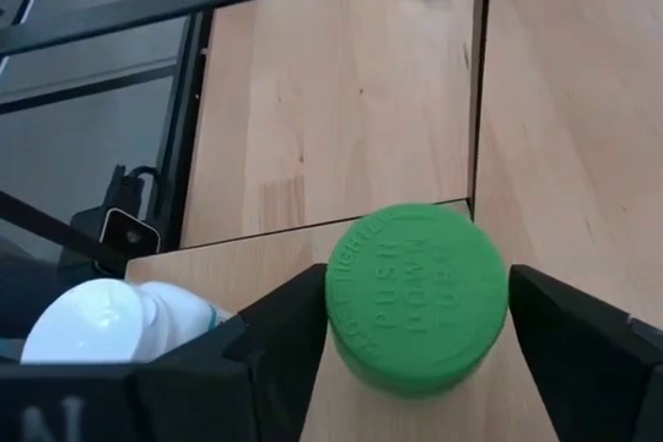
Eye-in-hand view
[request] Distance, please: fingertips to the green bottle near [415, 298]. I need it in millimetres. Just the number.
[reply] 20
